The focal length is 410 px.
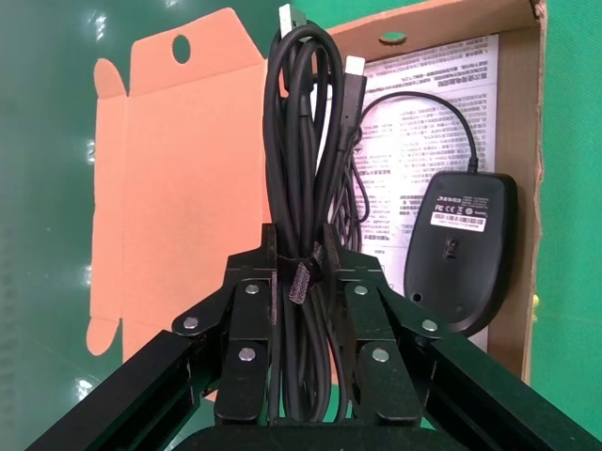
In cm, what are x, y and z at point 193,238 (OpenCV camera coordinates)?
(-9.9, 1.2, 36.9)

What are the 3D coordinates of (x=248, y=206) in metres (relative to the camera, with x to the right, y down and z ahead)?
(-0.043, -0.016, 0.334)

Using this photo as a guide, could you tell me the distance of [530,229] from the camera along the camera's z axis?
0.764 feet

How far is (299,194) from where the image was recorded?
15.1 centimetres

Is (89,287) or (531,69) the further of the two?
(89,287)

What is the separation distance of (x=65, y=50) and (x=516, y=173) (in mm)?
528

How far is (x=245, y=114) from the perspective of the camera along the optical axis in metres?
0.334

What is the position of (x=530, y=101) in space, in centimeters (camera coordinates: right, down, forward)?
(12.7, -6.9, 23.4)

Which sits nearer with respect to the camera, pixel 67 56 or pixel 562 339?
pixel 562 339

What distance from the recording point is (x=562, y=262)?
0.757 feet

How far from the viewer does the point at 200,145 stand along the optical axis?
36.2 cm

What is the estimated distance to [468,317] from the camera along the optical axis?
0.222 meters

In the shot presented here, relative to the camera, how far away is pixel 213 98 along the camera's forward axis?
0.354 m

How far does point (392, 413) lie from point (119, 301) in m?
0.418

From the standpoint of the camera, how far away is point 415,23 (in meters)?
0.243

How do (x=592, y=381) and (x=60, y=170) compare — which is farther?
(x=60, y=170)

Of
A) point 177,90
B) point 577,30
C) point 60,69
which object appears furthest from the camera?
point 60,69

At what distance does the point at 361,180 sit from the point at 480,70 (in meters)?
0.097

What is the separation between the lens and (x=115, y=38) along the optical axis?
43.4 centimetres

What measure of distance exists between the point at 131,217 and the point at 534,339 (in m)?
0.368

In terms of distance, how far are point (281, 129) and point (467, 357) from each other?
96 millimetres

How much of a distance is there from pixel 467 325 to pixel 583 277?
67mm

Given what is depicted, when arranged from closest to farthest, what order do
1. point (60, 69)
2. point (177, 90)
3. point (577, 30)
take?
point (577, 30), point (177, 90), point (60, 69)
